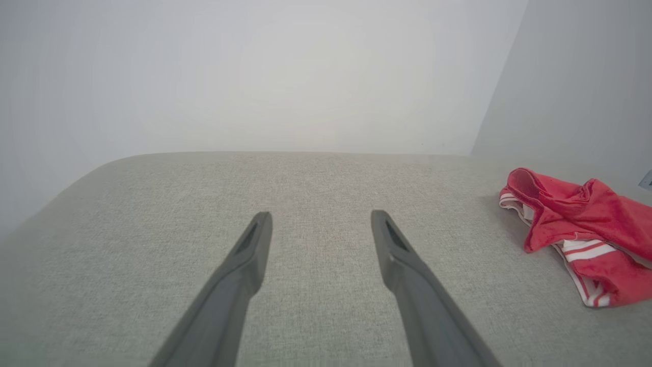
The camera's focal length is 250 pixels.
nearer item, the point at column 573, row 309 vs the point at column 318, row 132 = The point at column 573, row 309
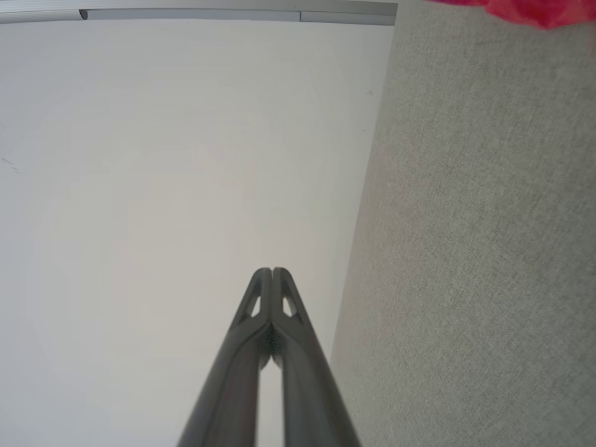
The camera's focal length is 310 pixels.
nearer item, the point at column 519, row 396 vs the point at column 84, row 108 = The point at column 519, row 396
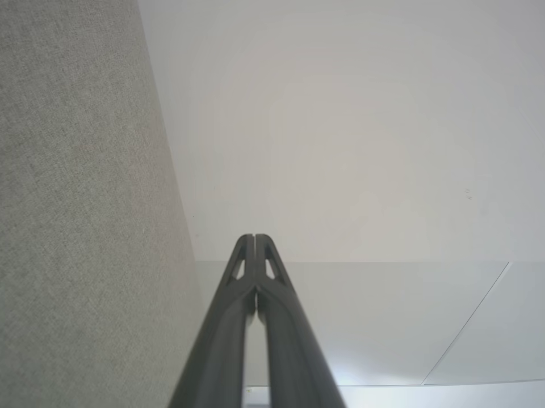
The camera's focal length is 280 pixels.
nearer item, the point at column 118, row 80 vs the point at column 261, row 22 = The point at column 118, row 80
